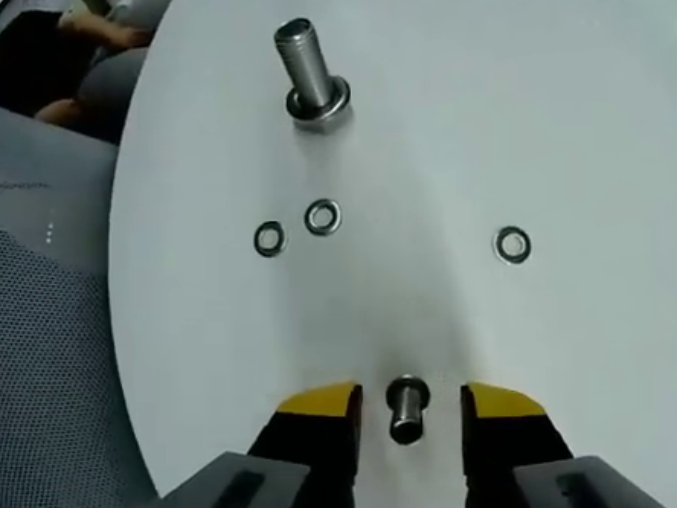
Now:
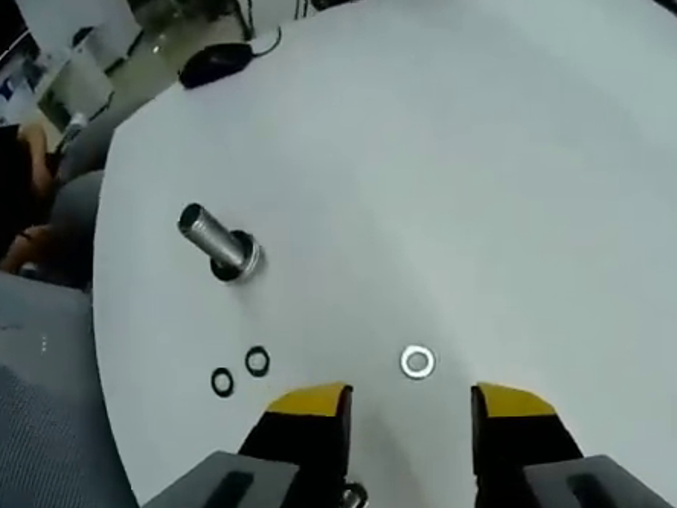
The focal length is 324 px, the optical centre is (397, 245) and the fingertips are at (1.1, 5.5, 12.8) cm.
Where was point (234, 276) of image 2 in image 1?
[310, 118]
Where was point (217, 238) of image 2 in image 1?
[312, 65]
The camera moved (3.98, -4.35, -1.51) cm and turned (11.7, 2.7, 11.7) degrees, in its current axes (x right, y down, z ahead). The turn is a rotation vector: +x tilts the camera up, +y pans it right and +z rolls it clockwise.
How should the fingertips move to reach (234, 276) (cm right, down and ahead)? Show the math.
Match in image 1: (310, 118)
Lens distortion: too large to triangulate
Depth: about 18.4 cm
Right of the camera: about -10.3 cm
Down from the camera: about 2.0 cm
Offset = (right, down, depth) - fingertips = (-10.3, 2.0, 18.4) - (1.1, 5.5, 12.8) = (-11.4, -3.5, 5.6) cm
Between the fingers? no
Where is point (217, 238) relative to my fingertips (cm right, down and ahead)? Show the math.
Match in image 1: (312, 65)
Lens distortion: too large to triangulate
Depth: about 16.0 cm
Right of the camera: about -10.0 cm
Down from the camera: about -0.4 cm
Offset = (right, down, depth) - fingertips = (-10.0, -0.4, 16.0) - (1.1, 5.5, 12.8) = (-11.1, -5.9, 3.2) cm
Between the fingers? no
